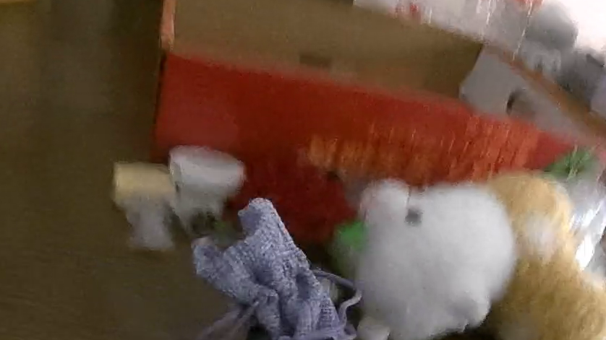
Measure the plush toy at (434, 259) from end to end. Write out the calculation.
Actual size ≈ 6.2 cm
Edges: (431, 339), (438, 185)
Size in pixels = √((438 − 431)² + (339 − 185)²) = 154 px
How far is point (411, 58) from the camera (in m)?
0.52
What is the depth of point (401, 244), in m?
0.20
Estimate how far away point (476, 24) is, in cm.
75.6
